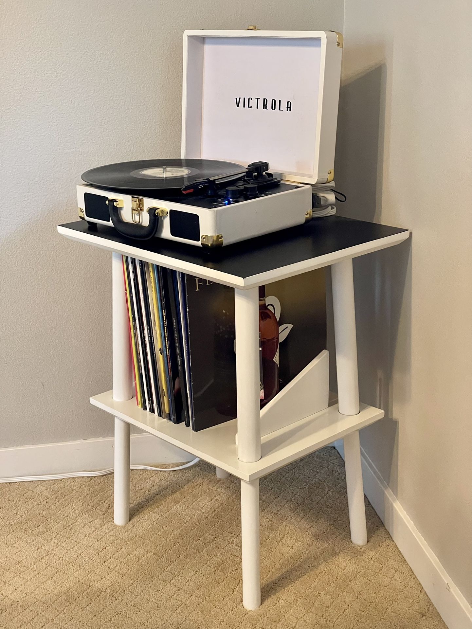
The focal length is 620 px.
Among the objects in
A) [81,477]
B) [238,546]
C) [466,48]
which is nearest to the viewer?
[466,48]

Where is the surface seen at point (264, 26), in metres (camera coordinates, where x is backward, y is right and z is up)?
(-1.27, 0.06, 0.59)

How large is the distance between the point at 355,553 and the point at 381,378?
0.35m

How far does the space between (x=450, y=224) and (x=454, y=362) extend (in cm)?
22

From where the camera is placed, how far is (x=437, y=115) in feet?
3.13

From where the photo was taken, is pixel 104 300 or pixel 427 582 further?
pixel 104 300

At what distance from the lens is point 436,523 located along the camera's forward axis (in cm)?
108

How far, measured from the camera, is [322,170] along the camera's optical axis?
1103 millimetres

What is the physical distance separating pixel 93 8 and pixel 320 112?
52cm

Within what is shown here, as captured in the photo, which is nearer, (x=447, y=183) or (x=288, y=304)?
(x=447, y=183)

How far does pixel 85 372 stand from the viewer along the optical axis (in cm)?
146

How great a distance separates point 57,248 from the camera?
1354 millimetres

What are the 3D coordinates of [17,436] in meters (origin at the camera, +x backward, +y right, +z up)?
(-1.47, -0.52, -0.29)

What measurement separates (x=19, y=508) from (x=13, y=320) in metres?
0.42

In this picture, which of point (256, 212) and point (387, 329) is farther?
point (387, 329)

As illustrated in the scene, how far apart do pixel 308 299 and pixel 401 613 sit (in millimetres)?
574

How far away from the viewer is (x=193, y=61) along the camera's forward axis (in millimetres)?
1215

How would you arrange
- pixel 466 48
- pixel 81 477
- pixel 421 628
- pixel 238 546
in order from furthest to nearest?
pixel 81 477 > pixel 238 546 > pixel 421 628 > pixel 466 48

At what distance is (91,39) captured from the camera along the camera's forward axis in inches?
48.5

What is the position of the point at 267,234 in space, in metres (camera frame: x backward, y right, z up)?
(-1.02, 0.05, 0.13)

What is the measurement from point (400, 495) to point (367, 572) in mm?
160

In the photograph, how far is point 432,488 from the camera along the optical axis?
3.57ft

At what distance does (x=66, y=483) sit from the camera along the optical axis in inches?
57.9
